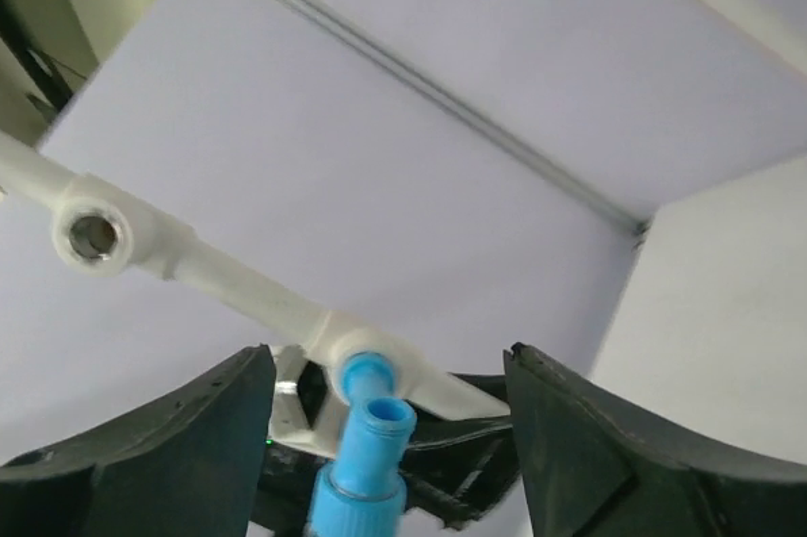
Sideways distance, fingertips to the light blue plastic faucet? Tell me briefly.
1.2 centimeters left, approximately.
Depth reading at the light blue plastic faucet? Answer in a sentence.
Its depth is about 19.7 centimeters.
